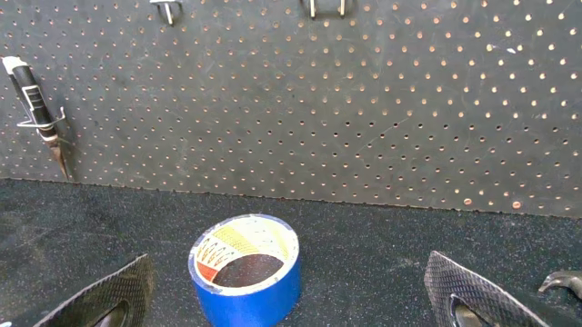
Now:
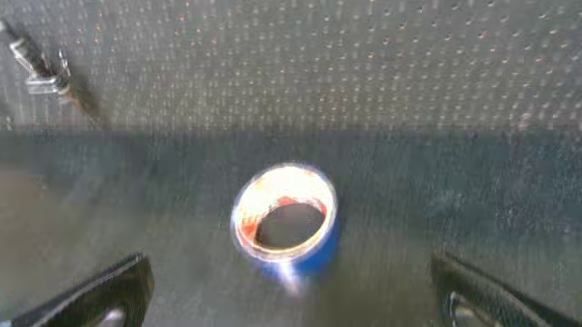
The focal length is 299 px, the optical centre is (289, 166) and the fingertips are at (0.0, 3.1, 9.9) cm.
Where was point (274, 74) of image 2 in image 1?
[252, 145]
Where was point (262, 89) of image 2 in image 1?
[239, 158]
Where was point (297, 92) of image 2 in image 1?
[271, 164]
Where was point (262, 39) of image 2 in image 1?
[247, 112]
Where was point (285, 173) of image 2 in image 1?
[251, 218]
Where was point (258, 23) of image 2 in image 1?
[246, 99]
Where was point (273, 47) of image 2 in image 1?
[255, 120]
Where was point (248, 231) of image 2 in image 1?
[204, 272]
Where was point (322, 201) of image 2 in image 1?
[284, 247]
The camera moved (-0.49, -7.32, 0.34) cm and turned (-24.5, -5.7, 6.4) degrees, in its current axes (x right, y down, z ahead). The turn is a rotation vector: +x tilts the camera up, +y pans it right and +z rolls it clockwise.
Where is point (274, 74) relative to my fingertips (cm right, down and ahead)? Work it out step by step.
Same point in image 1: (252, 145)
Lens distortion: small
With the camera's turn undone = (252, 145) rotated by (24.5, 5.7, -6.4) degrees = (269, 8)
Shift in y = 8 − 74 = -66 px
Pixels from centre = 8 − 166 = -158 px
Depth = (focal length × move down − pixels from centre × move ahead) ÷ shift = (299 × (-7.32) − (-158) × 0.34) ÷ (-66) = (-2188.68 − (-53.72)) ÷ (-66) = -2134.96 ÷ (-66) = 32.3 cm
Right of the camera = (x − centre x) × depth ÷ focal length = (274 − 289) × 32.3 ÷ 299 = -1.6 cm
Down from the camera = (y − centre y) × depth ÷ focal length = (74 − 166) × 32.3 ÷ 299 = -9.9 cm
Offset = (right, down, depth) − fingertips = (-1.6, -9.9, 32.3) − (0.0, 3.1, 9.9) = (-1.6, -13.0, 22.4) cm
If I closed now, would that point be between the fingertips? no
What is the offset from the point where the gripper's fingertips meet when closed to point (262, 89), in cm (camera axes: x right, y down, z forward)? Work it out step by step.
Same point in image 1: (239, 158)
Lens distortion: small
With the camera's turn undone = (239, 158) rotated by (24.5, 5.7, -6.4) degrees = (258, 26)
Shift in y = 26 − 89 = -63 px
Pixels from centre = 26 − 166 = -140 px
Depth = (focal length × move down − pixels from centre × move ahead) ÷ shift = (299 × (-7.32) − (-140) × 0.34) ÷ (-63) = (-2188.68 − (-47.6)) ÷ (-63) = -2141.08 ÷ (-63) = 34.0 cm
Right of the camera = (x − centre x) × depth ÷ focal length = (262 − 289) × 34.0 ÷ 299 = -3.1 cm
Down from the camera = (y − centre y) × depth ÷ focal length = (89 − 166) × 34.0 ÷ 299 = -8.8 cm
Offset = (right, down, depth) − fingertips = (-3.1, -8.8, 34.0) − (0.0, 3.1, 9.9) = (-3.1, -11.9, 24.1) cm
If I closed now, would that point be between the fingertips? no
